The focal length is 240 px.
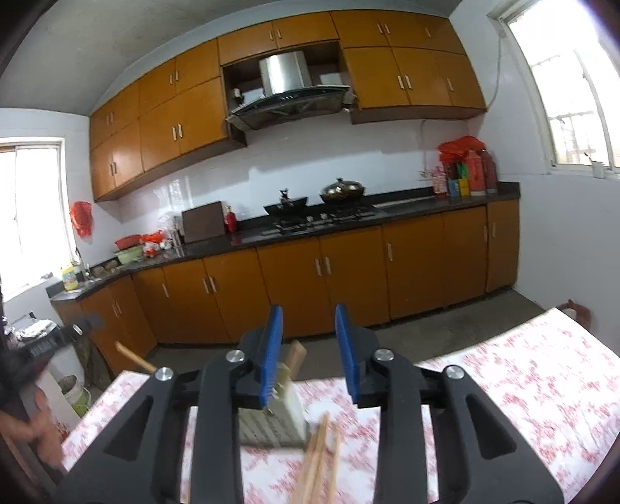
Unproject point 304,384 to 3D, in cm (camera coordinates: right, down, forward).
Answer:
(-0.9, 25.8, 41.8)

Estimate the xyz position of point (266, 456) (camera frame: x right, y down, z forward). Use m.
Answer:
(-0.066, 0.312, 0.262)

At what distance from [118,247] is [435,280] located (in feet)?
8.73

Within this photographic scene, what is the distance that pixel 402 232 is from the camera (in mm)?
1341

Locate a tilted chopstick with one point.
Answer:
(297,359)

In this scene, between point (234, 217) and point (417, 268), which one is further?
point (234, 217)

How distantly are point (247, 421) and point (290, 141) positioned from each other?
189.0 cm

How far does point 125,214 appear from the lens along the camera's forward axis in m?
2.00

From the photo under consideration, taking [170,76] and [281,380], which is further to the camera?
[170,76]

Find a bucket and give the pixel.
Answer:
[76,392]

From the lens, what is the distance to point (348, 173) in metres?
1.81

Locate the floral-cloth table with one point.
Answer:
(504, 388)

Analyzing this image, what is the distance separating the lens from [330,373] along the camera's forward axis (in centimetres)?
122.9

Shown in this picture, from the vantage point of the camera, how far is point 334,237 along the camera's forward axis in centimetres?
136.8

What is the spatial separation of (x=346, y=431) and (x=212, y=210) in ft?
6.33

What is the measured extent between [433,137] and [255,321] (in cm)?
205.4

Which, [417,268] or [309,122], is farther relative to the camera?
[309,122]

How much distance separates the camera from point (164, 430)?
0.145 ft

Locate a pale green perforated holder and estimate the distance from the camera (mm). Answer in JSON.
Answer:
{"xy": [287, 411], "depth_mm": 244}

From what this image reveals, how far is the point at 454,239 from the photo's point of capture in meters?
1.33

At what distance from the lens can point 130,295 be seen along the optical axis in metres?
1.47
